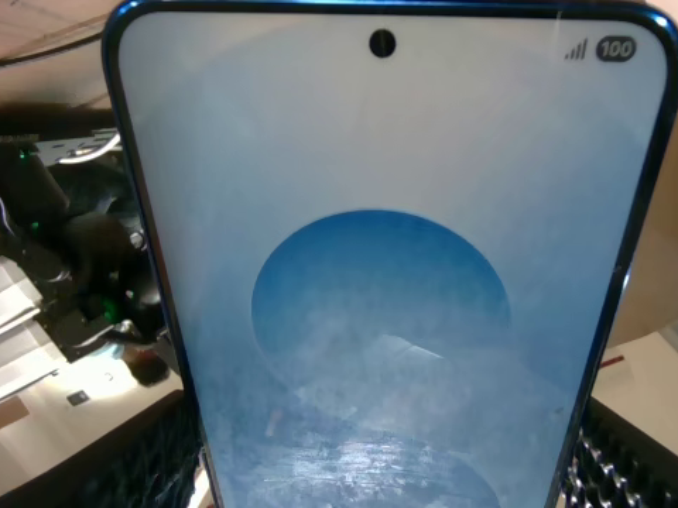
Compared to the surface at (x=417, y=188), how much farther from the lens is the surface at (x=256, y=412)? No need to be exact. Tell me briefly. About 1 inch further away.
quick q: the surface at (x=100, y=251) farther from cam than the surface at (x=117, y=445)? Yes
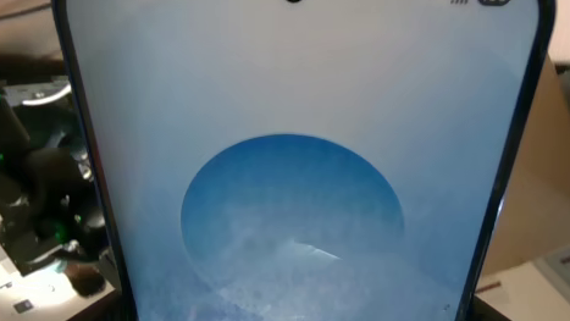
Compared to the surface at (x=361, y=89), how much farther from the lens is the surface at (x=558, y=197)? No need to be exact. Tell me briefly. About 32 inches further away.
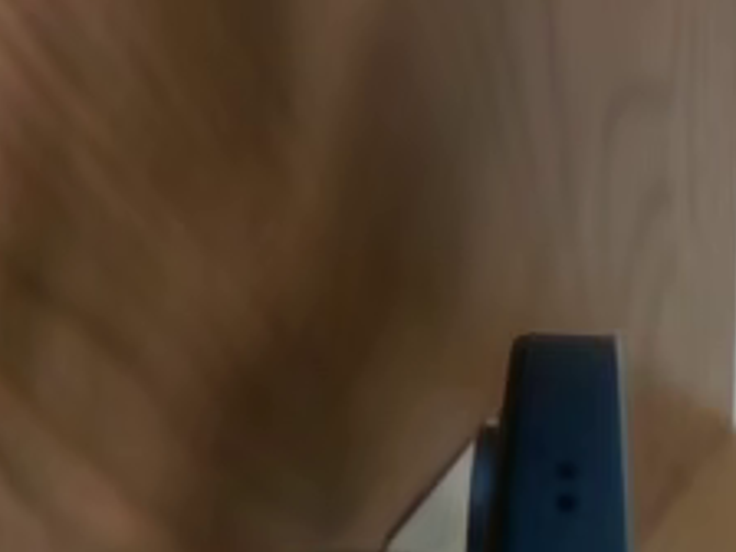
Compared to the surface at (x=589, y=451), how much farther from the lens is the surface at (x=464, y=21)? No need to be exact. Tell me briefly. About 10 inches further away.
